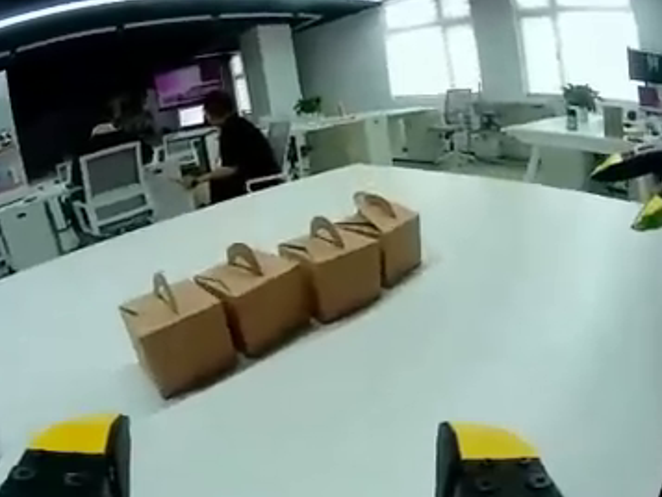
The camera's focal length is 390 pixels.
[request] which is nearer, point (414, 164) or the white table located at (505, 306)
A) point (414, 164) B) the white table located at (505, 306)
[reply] B) the white table located at (505, 306)
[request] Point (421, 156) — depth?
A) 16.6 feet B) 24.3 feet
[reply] A) 16.6 feet
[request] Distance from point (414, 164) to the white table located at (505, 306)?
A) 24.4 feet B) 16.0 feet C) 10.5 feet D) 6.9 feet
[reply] B) 16.0 feet
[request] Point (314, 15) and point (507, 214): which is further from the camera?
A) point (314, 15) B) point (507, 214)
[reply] A) point (314, 15)
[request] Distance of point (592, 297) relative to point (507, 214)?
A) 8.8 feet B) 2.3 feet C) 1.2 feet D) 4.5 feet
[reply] C) 1.2 feet
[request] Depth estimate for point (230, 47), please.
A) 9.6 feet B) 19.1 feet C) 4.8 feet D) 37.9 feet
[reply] B) 19.1 feet
